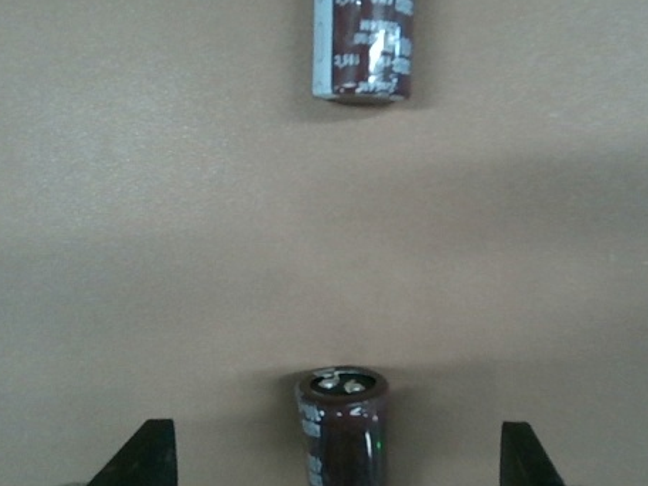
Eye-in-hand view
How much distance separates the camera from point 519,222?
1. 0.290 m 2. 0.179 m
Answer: 2
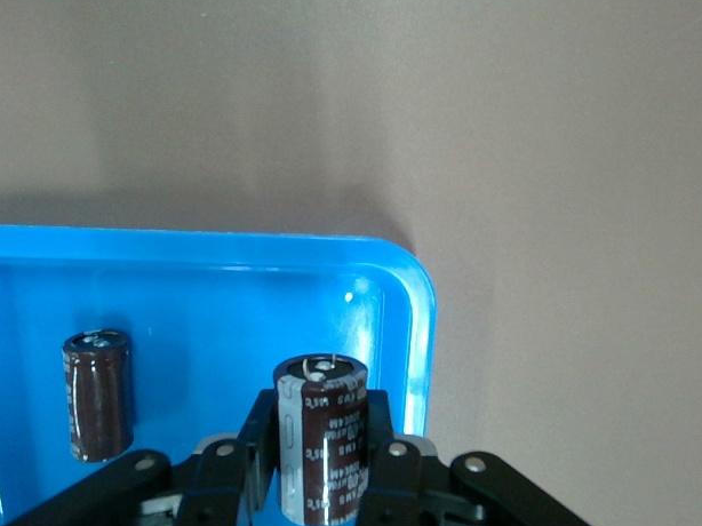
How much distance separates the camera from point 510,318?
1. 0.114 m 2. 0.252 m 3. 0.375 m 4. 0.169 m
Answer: 2
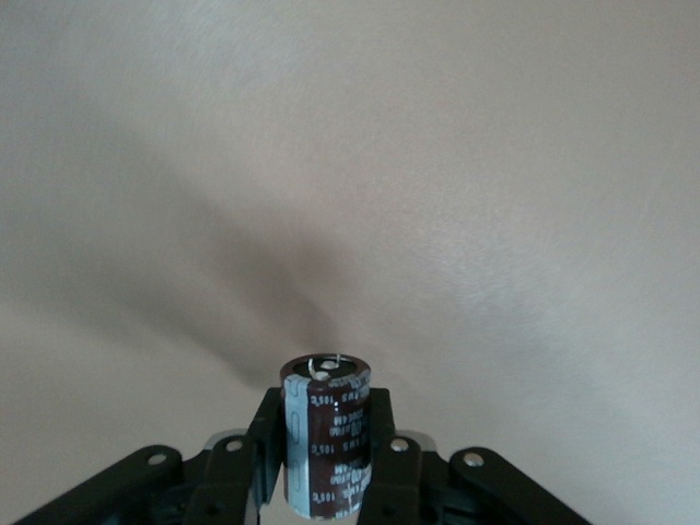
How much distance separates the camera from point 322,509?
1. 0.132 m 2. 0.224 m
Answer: 1
